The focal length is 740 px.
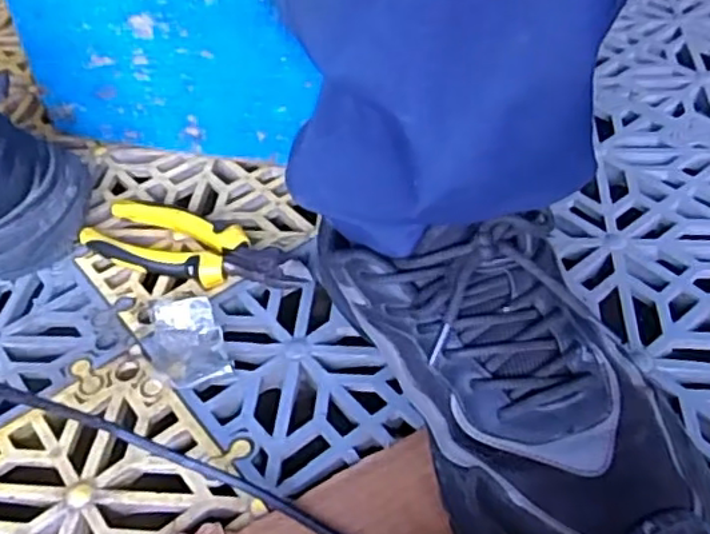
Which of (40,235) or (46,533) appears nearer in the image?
(46,533)

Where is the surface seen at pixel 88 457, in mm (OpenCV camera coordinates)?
(-137, 98, 381)

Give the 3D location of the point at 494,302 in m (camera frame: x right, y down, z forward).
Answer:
(0.060, 0.015, 0.317)

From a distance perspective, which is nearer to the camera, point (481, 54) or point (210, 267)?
point (481, 54)

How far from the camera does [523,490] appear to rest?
0.29 m

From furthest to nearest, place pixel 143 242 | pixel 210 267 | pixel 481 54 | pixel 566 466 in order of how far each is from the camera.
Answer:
pixel 143 242 → pixel 210 267 → pixel 566 466 → pixel 481 54

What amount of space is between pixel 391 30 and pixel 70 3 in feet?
1.21

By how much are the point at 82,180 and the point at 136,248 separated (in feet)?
0.20

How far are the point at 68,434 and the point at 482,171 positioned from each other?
277mm

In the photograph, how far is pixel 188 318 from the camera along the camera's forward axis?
421 mm

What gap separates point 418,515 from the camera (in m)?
0.34

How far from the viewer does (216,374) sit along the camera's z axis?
0.41 meters

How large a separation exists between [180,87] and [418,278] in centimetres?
27.8

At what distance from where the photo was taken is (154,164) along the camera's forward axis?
1.816ft

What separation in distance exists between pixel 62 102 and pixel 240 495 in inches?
13.73

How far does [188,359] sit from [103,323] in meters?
0.07

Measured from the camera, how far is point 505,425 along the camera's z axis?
1.000ft

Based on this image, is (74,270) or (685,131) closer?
(74,270)

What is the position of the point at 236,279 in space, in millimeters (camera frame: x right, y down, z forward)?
(-73, 8, 459)

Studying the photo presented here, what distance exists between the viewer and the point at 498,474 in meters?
0.30

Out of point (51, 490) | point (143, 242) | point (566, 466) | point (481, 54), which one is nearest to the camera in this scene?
point (481, 54)

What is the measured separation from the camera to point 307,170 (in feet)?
1.02

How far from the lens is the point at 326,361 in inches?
16.45
